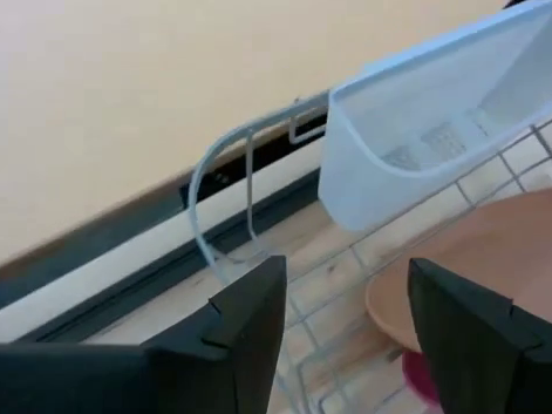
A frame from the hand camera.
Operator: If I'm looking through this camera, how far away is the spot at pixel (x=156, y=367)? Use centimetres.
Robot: 4 cm.
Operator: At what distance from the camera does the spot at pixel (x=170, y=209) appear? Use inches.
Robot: 12 in.
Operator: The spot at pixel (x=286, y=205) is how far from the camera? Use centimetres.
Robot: 30 cm.
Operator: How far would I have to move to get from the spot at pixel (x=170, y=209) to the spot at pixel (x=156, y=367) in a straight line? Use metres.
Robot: 0.28 m.
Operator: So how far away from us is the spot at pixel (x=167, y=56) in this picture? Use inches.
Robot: 14 in.
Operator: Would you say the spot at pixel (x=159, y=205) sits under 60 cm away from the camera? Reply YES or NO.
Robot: YES.
